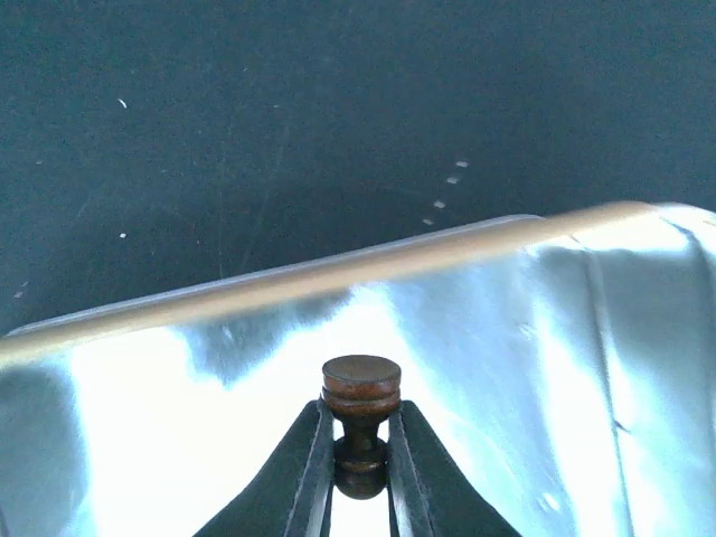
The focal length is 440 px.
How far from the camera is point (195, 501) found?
128 mm

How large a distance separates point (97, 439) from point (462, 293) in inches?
4.44

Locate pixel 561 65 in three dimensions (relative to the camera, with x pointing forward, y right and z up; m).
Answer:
(0.135, 0.062, 0.064)

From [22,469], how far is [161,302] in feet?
0.196

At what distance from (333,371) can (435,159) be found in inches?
2.96

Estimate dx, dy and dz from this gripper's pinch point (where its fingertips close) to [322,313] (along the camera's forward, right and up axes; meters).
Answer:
(0.032, -0.011, 0.021)

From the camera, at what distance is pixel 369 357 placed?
0.095m

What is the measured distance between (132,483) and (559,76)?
176 millimetres

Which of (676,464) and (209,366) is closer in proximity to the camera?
(209,366)

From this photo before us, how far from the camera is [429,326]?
13.2cm

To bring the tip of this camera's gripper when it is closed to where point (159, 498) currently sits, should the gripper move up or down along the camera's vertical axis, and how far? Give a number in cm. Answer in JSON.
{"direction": "down", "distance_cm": 3.3}

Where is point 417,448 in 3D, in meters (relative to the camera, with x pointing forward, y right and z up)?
(0.068, 0.009, -0.027)

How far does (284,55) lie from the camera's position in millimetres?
125

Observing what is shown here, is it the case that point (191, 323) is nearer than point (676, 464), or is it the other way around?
point (191, 323)

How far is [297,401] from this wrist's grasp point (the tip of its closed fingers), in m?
0.039

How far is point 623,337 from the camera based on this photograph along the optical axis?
14.1 centimetres

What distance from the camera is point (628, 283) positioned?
140 mm

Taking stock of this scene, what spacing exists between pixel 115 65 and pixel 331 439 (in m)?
0.115

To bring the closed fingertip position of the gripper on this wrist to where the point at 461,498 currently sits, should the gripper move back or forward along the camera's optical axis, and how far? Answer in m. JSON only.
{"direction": "back", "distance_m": 0.041}

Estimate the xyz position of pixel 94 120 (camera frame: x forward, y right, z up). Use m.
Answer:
(0.120, -0.074, 0.042)

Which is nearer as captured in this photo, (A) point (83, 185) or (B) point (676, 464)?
(A) point (83, 185)

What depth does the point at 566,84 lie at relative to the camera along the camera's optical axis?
0.445ft

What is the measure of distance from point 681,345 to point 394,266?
0.101m

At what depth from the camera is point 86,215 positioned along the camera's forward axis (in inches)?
4.79

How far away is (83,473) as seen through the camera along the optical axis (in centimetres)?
12.3
